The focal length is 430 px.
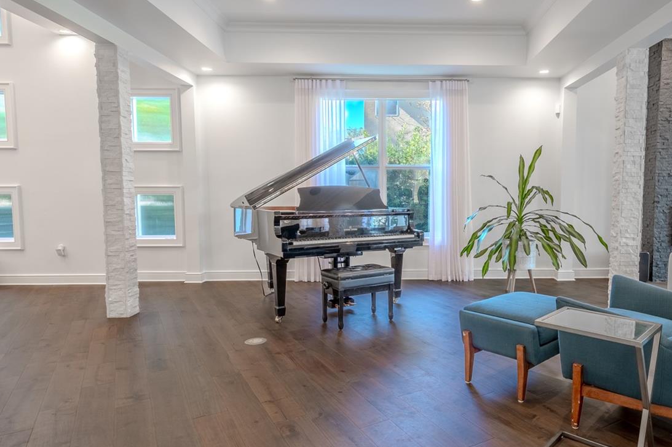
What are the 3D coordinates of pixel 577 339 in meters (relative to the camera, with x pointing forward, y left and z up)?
(2.10, -1.24, -0.59)

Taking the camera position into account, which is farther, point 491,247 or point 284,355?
point 491,247

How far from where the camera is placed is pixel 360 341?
368 cm

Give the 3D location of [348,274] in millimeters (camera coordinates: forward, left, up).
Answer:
(4118, -143, -483)

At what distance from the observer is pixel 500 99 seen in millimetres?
5851

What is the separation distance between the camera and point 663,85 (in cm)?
529

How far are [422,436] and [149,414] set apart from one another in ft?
5.14

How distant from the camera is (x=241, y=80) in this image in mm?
6045

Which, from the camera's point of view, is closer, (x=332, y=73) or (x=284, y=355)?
(x=284, y=355)

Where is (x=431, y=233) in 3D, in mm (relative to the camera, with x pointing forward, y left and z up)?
(5906, -1351, -139)

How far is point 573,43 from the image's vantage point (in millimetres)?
4299

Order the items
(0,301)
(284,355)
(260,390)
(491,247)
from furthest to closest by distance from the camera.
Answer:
(0,301) > (491,247) > (284,355) > (260,390)

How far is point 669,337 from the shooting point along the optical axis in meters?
1.95

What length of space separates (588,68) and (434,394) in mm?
4323

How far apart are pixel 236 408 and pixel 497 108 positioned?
5066mm

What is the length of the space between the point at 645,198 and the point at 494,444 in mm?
5145

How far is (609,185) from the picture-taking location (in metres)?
5.73

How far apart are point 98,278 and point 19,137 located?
6.75ft

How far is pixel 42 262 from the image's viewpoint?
617 centimetres

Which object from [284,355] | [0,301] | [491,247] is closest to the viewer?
[284,355]

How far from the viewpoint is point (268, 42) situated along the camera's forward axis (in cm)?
532

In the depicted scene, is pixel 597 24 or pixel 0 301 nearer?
pixel 597 24

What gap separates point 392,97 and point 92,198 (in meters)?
4.19
